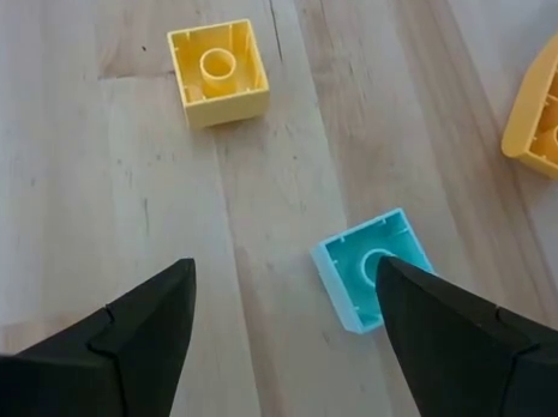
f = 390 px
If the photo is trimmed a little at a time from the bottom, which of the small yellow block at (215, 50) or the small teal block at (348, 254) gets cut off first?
the small teal block
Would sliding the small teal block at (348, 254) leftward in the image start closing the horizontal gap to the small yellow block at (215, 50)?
yes
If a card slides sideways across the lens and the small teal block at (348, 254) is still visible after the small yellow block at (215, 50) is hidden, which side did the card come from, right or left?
left
